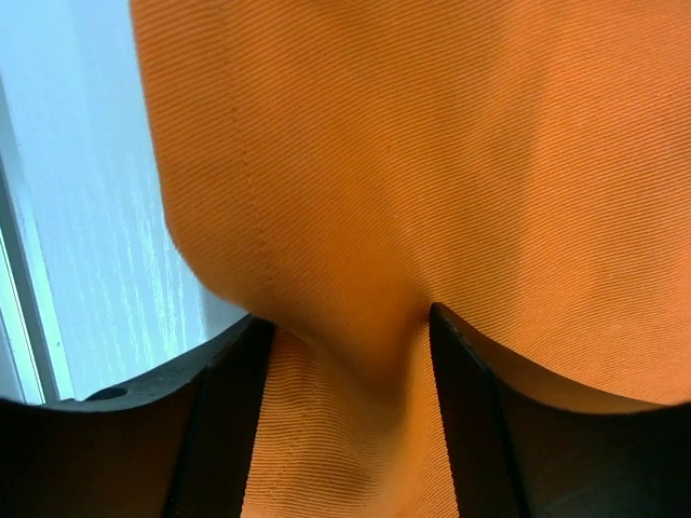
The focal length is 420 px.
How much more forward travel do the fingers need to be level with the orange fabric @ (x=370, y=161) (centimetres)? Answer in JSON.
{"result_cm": 2.1}

